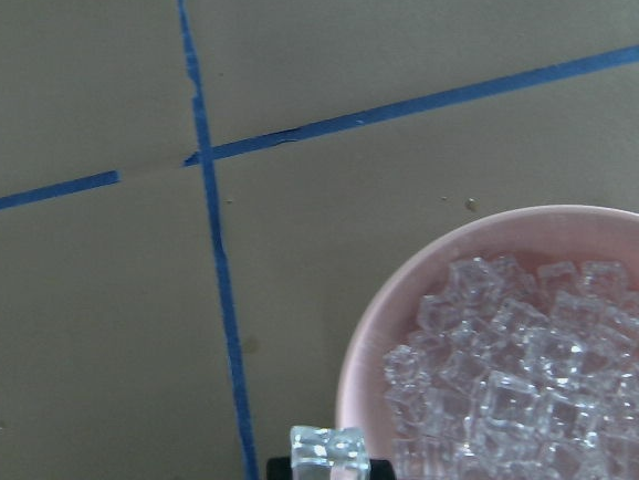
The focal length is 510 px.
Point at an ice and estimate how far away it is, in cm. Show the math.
Location: (323, 452)
Edges: (292, 452), (366, 452)
Size in the image = 366 − 292 = 74 px
Actual size ≈ 2.2 cm
Distance from the camera = focal length × actual size ÷ size in the image = 510 × 2.2 ÷ 74 = 15.2 cm
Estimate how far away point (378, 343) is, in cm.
27.2
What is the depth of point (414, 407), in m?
0.28
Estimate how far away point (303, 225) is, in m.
0.35
